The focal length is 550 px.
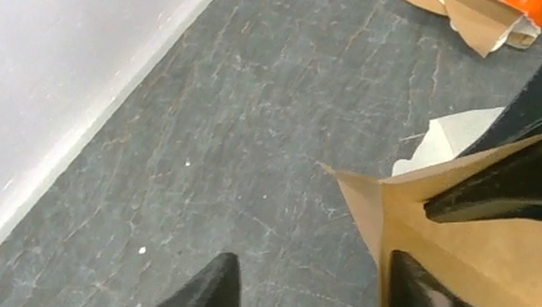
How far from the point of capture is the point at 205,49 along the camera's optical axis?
62.6 centimetres

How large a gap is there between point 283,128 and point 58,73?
0.810 feet

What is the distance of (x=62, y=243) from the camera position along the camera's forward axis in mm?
591

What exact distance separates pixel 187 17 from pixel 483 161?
0.558 metres

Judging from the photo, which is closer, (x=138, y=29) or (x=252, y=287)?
(x=252, y=287)

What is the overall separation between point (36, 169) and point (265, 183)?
27.5cm

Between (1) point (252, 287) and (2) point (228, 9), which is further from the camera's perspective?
(2) point (228, 9)

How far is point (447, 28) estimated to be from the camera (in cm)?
52.9

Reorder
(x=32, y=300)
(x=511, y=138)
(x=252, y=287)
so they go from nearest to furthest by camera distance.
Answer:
(x=511, y=138) < (x=252, y=287) < (x=32, y=300)

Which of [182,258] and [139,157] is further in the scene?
[139,157]

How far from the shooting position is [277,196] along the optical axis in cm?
52.3

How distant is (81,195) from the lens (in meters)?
0.607

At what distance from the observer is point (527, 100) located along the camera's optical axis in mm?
124

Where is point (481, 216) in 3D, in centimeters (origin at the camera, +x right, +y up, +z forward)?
(6.1, -1.8, 15.2)

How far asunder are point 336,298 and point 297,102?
201 mm

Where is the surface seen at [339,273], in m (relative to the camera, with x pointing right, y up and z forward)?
(0.060, -0.106, 0.472)

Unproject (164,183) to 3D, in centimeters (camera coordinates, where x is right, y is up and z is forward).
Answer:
(-10.8, -3.2, 57.5)

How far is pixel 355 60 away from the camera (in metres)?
0.552

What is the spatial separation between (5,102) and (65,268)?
0.178 metres

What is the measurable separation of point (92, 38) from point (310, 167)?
0.275 metres

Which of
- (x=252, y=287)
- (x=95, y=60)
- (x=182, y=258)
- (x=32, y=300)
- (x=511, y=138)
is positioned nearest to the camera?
(x=511, y=138)

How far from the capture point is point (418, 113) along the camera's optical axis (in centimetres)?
50.5

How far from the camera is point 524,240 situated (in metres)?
0.177
